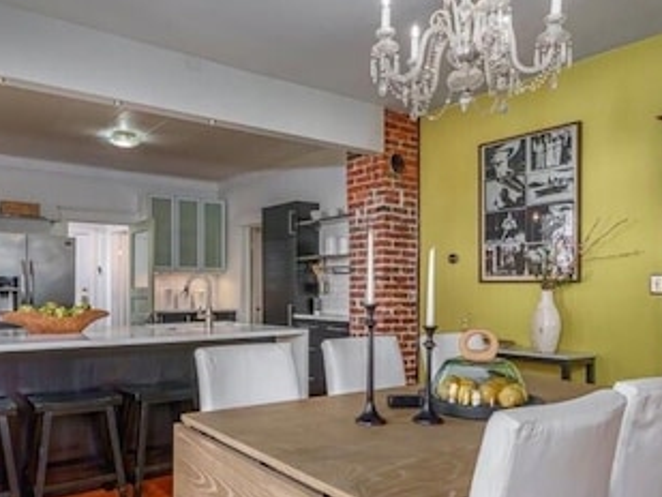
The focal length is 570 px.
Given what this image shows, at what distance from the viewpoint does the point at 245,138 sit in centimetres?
525

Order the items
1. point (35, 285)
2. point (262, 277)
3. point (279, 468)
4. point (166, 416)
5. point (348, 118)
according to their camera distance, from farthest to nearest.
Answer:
point (262, 277) > point (35, 285) > point (348, 118) > point (166, 416) > point (279, 468)

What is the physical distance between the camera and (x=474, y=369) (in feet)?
6.29

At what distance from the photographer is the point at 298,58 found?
3698 millimetres

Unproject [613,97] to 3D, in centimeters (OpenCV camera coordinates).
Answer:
(167, -89, 374)

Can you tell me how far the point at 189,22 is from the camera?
3.14 m

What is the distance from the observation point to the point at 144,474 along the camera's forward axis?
305 centimetres

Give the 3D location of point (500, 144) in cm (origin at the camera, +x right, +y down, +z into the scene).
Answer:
(117, -72, 430)

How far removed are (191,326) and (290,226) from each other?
255 cm

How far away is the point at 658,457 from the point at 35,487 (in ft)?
8.45

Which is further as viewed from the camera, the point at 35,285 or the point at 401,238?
the point at 35,285

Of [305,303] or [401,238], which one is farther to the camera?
[305,303]

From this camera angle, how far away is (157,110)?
138 inches

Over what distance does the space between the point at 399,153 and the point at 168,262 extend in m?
3.23

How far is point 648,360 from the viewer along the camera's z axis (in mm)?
3507

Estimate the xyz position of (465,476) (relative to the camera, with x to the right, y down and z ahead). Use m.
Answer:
(0.28, 0.49, 1.23)

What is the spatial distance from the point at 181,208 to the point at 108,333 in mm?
3699

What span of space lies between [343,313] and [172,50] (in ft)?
11.1

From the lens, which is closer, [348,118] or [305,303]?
[348,118]

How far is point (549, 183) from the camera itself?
4.00 meters

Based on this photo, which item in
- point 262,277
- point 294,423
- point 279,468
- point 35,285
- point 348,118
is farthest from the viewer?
point 262,277

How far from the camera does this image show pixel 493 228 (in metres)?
4.27

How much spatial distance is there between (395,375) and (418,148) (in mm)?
2658
